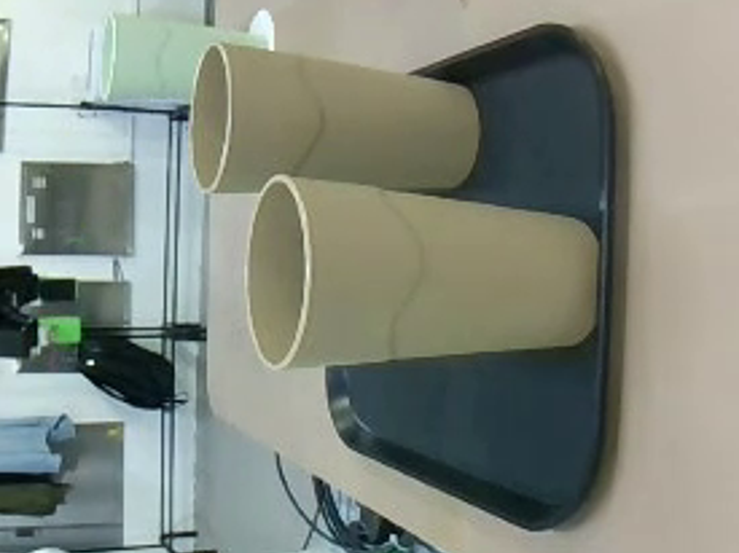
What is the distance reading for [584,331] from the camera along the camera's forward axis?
1.564 ft

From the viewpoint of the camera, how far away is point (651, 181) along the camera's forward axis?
1.448ft

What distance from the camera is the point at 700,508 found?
0.402 metres

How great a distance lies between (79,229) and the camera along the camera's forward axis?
404.2 cm

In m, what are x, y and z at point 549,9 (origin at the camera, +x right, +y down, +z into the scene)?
(0.099, -0.146, 0.515)

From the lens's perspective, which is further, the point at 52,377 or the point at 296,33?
the point at 52,377

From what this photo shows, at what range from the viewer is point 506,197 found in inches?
21.72

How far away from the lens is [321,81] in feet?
1.754

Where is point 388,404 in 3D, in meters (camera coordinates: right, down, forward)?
(0.014, 0.090, 0.688)

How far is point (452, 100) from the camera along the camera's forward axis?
576 millimetres

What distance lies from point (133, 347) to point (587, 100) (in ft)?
11.736

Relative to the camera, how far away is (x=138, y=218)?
4.141 m

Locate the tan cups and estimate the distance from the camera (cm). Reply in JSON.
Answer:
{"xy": [423, 285], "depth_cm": 41.7}

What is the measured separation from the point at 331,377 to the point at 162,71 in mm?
3342

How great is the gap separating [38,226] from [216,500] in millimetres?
1389

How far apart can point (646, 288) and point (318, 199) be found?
157 millimetres

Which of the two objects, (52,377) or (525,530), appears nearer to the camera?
(525,530)

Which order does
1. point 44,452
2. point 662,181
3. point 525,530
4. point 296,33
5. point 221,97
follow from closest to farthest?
point 662,181
point 525,530
point 221,97
point 296,33
point 44,452
